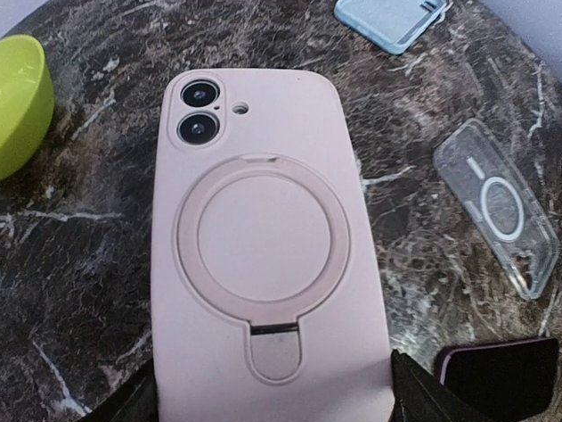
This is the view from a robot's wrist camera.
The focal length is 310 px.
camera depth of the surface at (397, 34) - 238 mm
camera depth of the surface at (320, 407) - 79 mm
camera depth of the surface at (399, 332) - 173 mm
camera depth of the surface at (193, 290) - 87 mm
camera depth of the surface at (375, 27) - 235 mm
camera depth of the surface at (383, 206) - 193 mm
